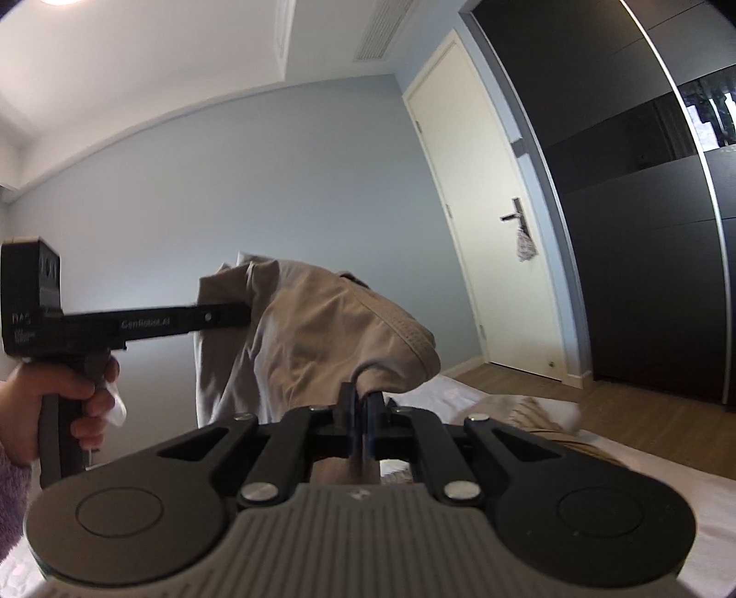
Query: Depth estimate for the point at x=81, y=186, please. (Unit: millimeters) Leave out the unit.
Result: 1774
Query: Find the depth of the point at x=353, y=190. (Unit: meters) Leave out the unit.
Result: 2.289
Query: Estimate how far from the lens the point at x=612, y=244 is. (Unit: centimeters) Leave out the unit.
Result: 144.0
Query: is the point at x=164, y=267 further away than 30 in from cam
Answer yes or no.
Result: Yes
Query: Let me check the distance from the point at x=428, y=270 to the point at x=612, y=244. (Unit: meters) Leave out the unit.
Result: 1.313
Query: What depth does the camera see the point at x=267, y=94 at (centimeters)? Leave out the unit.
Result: 209.6
